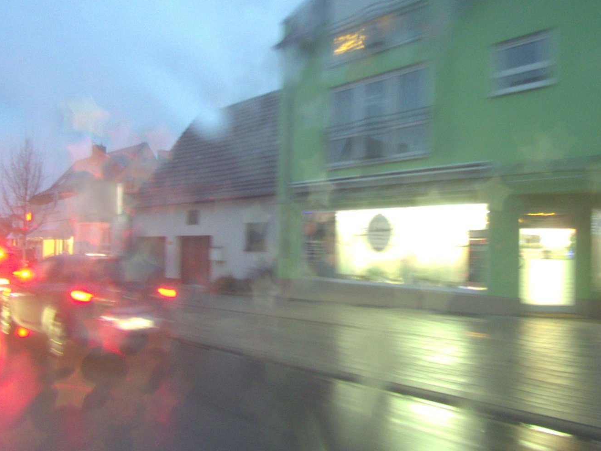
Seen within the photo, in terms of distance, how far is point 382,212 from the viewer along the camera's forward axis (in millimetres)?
11382

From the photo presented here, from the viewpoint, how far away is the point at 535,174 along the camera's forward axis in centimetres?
897

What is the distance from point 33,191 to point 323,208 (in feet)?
51.7

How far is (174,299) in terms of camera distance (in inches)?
285

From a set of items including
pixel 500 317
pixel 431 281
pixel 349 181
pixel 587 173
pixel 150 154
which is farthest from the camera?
pixel 150 154

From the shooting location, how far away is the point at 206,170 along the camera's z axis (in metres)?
20.0

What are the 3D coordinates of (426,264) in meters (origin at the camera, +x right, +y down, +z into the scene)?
(3.00, 0.90, 10.78)

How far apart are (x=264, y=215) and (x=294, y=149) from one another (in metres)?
3.25

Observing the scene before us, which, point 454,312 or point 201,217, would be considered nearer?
point 454,312

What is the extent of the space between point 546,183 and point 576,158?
2.16 feet

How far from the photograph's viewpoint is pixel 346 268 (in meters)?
12.0

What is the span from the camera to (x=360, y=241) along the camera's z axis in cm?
1206

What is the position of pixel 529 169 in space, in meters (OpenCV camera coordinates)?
(4.53, -1.08, 9.09)

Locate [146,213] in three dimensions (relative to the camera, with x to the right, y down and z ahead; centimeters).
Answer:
(-702, -53, 2077)

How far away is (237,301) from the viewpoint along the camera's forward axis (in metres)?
13.5

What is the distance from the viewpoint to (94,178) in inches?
1822

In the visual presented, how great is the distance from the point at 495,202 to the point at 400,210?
7.53 ft

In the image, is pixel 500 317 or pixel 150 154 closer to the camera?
pixel 500 317

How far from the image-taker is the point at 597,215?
30.4 feet

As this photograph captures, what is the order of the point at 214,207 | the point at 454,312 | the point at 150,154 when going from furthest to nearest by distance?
1. the point at 150,154
2. the point at 214,207
3. the point at 454,312

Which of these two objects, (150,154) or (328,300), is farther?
(150,154)

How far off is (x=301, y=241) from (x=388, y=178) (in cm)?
336

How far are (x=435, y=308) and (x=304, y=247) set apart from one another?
4290 millimetres
